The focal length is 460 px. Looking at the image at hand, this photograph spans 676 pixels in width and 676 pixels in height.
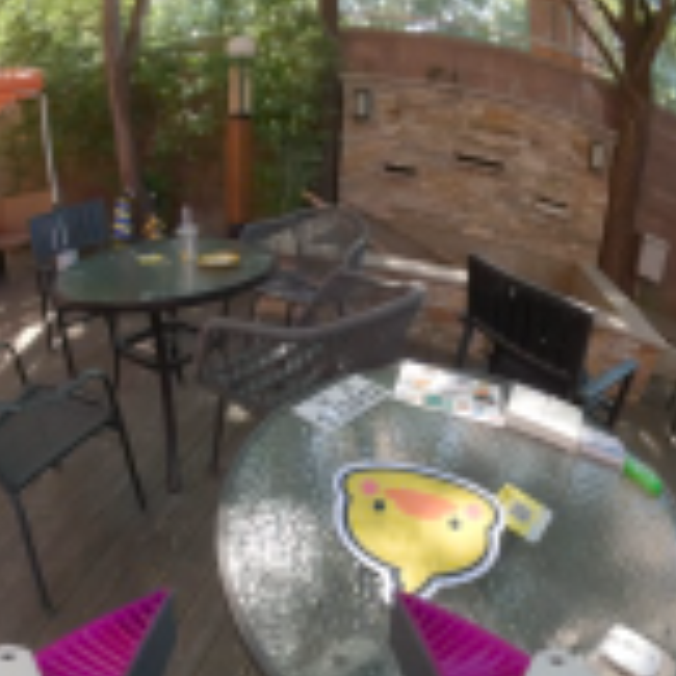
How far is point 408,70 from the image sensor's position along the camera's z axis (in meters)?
3.858

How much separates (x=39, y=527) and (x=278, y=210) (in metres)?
3.233

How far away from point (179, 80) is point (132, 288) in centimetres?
344.2

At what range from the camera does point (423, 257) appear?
4.175 m

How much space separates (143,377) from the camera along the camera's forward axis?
7.077 ft

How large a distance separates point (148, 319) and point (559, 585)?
2865mm

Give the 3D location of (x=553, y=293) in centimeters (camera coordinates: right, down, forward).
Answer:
(59.8, -14.7, 116.2)

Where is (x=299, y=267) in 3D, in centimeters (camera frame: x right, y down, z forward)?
(-21.4, -40.9, 259.6)

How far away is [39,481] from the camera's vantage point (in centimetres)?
142.2

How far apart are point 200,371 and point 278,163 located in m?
2.928

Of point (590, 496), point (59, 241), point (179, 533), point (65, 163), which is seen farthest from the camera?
point (65, 163)

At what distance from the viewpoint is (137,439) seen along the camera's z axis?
1.724 m

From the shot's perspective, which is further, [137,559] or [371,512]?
[137,559]

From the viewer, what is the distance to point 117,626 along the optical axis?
10.1 cm

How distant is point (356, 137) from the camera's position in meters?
4.119

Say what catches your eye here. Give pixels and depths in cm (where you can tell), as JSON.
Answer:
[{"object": "round glass table", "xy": [325, 631]}, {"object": "black chair", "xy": [522, 330], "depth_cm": 131.7}]

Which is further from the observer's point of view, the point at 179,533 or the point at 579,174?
the point at 579,174

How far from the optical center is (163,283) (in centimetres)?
132.9
